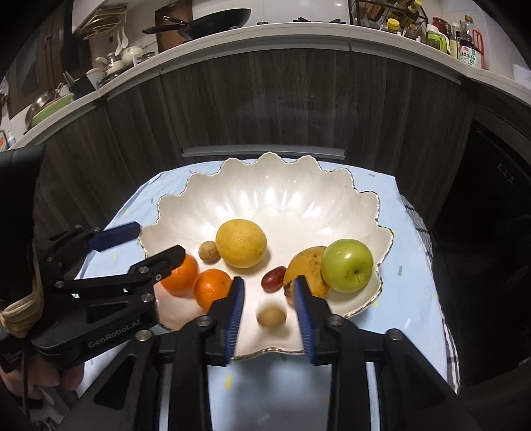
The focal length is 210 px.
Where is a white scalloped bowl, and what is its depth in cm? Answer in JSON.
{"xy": [303, 205], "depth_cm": 29.2}
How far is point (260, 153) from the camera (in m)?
0.619
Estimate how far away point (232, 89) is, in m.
0.491
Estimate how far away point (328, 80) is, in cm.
41.7
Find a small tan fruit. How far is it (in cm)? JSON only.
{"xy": [209, 253], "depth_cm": 23.5}
